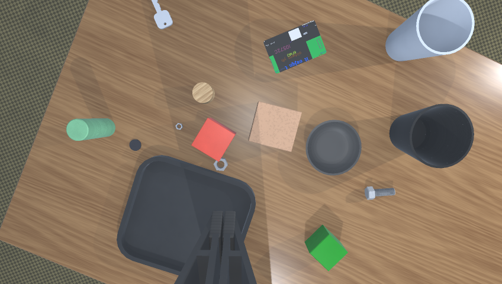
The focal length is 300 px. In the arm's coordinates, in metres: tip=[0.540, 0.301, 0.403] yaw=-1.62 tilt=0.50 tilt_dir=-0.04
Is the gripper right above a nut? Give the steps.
Nut: pixel (218, 167)
Spot straight below the gripper: (241, 148)
Offset right in the picture: about -0.036 m
Offset up in the picture: about -0.031 m
Picture right, in the arm's axes = (cos(yaw), sin(yaw)) = (cos(-1.62), sin(-1.62)) = (-0.049, -0.999)
Picture up, in the arm's axes = (-sin(yaw), cos(yaw)) = (0.999, -0.049)
Move = offset right * picture right + offset up * picture up = -0.036 * (-0.049, -0.999) + (-0.031) * (0.999, -0.049) = (-0.029, 0.037) m
New position = tip + move = (0.540, 0.301) + (-0.029, 0.037) = (0.511, 0.338) m
Distance to move = sqrt((-0.029)^2 + 0.037^2) = 0.047 m
Lined up (within 0.02 m)? 0.047 >= 0.02, so no
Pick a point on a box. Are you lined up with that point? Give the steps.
Box: pixel (274, 126)
Spot straight below the gripper: (241, 148)
Offset right in the picture: about 0.049 m
Offset up in the picture: about 0.038 m
Picture right, in the arm's axes = (cos(yaw), sin(yaw)) = (cos(-1.62), sin(-1.62)) = (-0.049, -0.999)
Picture up, in the arm's axes = (-sin(yaw), cos(yaw)) = (0.999, -0.049)
Move = offset right * picture right + offset up * picture up = 0.049 * (-0.049, -0.999) + 0.038 * (0.999, -0.049) = (0.036, -0.051) m
New position = tip + move = (0.540, 0.301) + (0.036, -0.051) = (0.576, 0.250) m
Distance to move = sqrt(0.036^2 + (-0.051)^2) = 0.062 m
Lined up (within 0.02 m)? 0.062 >= 0.02, so no
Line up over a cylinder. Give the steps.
Cylinder: pixel (203, 93)
Spot straight below the gripper: (241, 148)
Offset right in the picture: about -0.057 m
Offset up in the picture: about 0.084 m
Picture right, in the arm's axes = (cos(yaw), sin(yaw)) = (cos(-1.62), sin(-1.62)) = (-0.049, -0.999)
Picture up, in the arm's axes = (-sin(yaw), cos(yaw)) = (0.999, -0.049)
Move = offset right * picture right + offset up * picture up = -0.057 * (-0.049, -0.999) + 0.084 * (0.999, -0.049) = (0.087, 0.053) m
New position = tip + move = (0.540, 0.301) + (0.087, 0.053) = (0.627, 0.354) m
Distance to move = sqrt(0.087^2 + 0.053^2) = 0.102 m
Lined up already (within 0.02 m)? 0.102 >= 0.02, so no
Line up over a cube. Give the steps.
Cube: pixel (214, 138)
Spot straight below the gripper: (241, 148)
Offset right in the picture: about -0.039 m
Offset up in the picture: about 0.018 m
Picture right, in the arm's axes = (cos(yaw), sin(yaw)) = (cos(-1.62), sin(-1.62)) = (-0.049, -0.999)
Picture up, in the arm's axes = (-sin(yaw), cos(yaw)) = (0.999, -0.049)
Move = offset right * picture right + offset up * picture up = -0.039 * (-0.049, -0.999) + 0.018 * (0.999, -0.049) = (0.020, 0.038) m
New position = tip + move = (0.540, 0.301) + (0.020, 0.038) = (0.560, 0.339) m
Distance to move = sqrt(0.020^2 + 0.038^2) = 0.043 m
Lined up already (within 0.02 m)? 0.043 >= 0.02, so no
